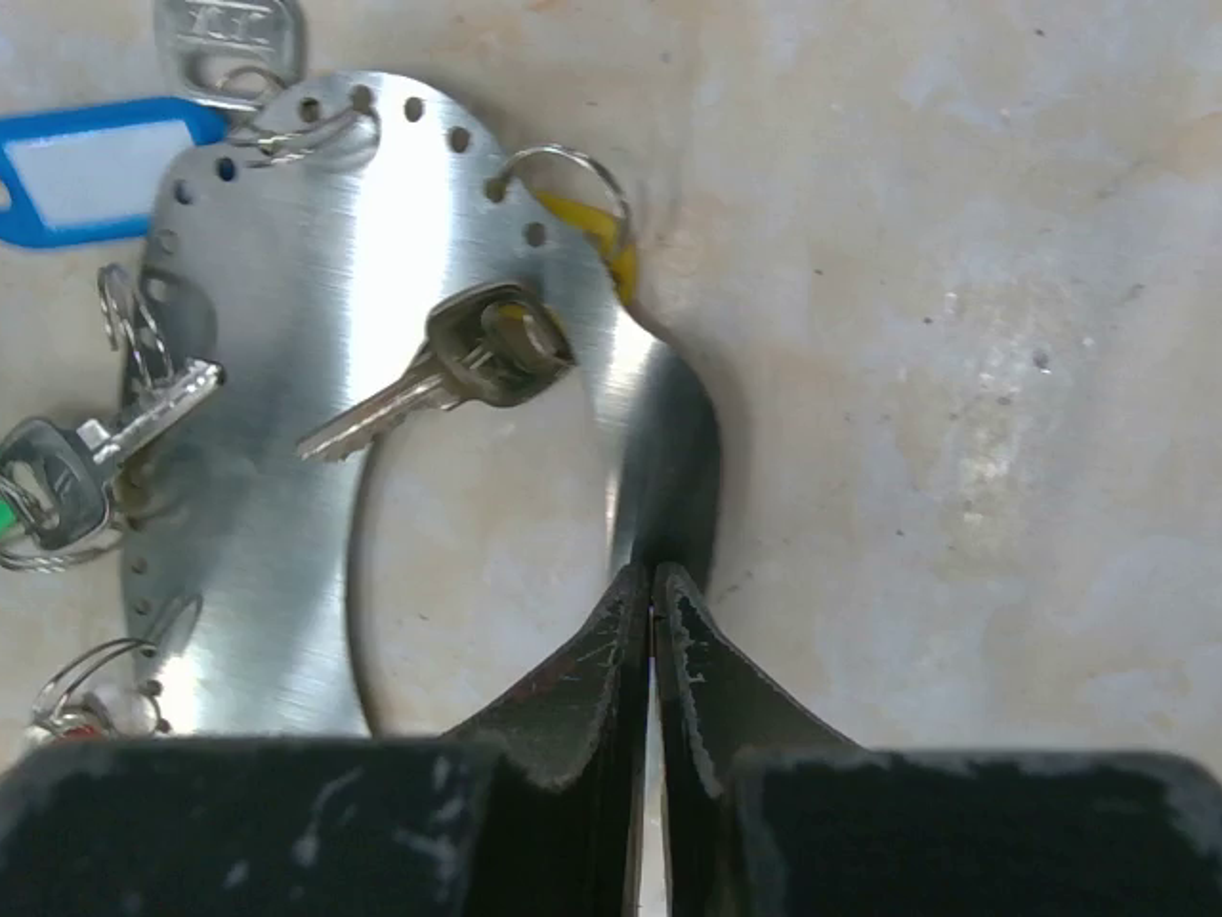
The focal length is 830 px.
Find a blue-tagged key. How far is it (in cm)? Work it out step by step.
Position in the image: (52, 172)
Edge pixels: (79, 109), (96, 241)
Apparent size = √((96 - 79)² + (241 - 109)²) = 133 px
True size ≈ 2.3 cm
Depth = focal length · true size / apparent size = 830 · 2.3 / 133 = 14.4 cm
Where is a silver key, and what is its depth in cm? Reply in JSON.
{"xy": [75, 459], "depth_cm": 15.6}
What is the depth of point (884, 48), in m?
0.13
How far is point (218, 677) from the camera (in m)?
0.17
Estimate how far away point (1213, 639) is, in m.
0.15
